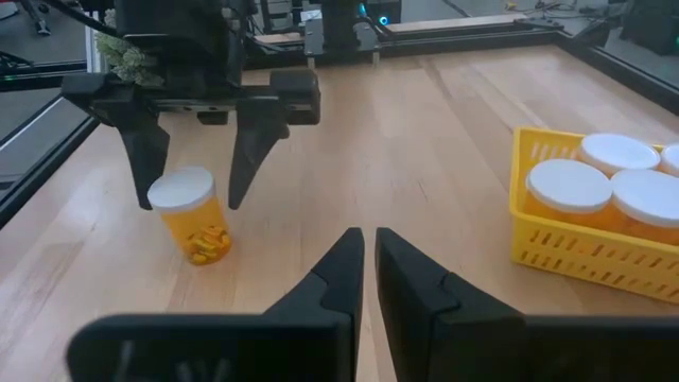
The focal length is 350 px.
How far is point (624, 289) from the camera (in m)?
0.226
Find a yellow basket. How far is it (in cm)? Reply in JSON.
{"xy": [616, 260], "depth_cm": 20.7}
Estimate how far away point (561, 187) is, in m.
0.212
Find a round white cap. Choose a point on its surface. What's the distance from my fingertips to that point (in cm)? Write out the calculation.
Where the fingertips would meet: at (371, 249), depth ≈ 10.9 cm
Round white cap: at (183, 189), depth ≈ 23.7 cm
Forward = object depth - fingertip depth = 23.7 - 10.9 = 12.8 cm
Right of the fingertips ≈ -11.7 cm
Down from the fingertips ≈ -1.9 cm
Distance = √(forward² + right² + down²) = √(12.8² + (-11.7)² + (-1.9)²) = 17.4 cm
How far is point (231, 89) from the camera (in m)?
0.256
